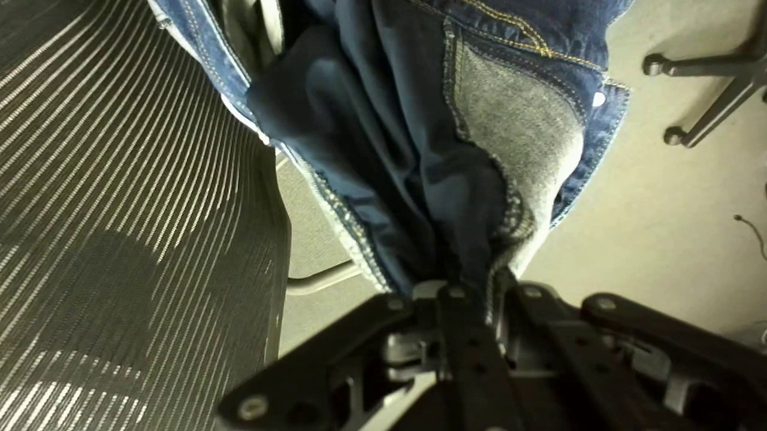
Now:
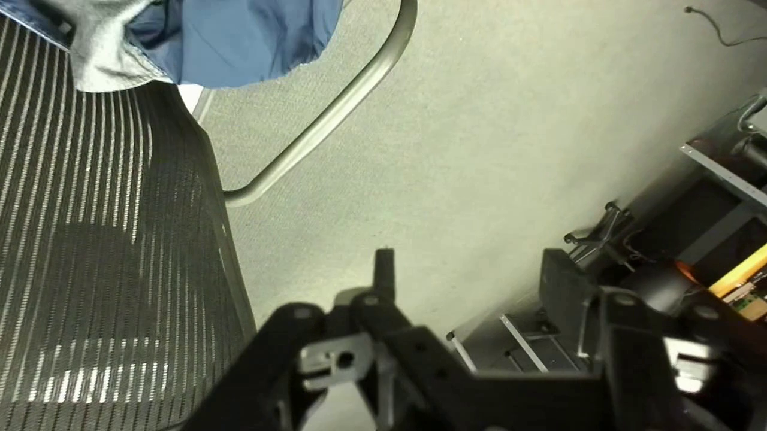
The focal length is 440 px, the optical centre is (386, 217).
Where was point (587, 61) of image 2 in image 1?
[631, 234]
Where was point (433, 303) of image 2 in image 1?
hidden
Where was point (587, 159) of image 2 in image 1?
hidden
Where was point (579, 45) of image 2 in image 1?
[627, 218]
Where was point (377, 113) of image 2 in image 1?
hidden
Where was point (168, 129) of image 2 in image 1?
[260, 210]
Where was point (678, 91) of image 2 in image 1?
[710, 286]
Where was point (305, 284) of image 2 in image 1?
hidden
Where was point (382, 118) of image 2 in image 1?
hidden
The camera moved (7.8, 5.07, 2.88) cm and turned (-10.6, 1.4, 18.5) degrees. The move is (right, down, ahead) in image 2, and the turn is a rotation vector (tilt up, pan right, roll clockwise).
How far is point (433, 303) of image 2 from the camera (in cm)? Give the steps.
Same point in image 1: hidden, so can't triangulate
Depth by eye: about 286.4 cm
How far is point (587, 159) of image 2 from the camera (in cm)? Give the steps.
Same point in image 1: hidden, so can't triangulate
Depth by eye: about 244.8 cm
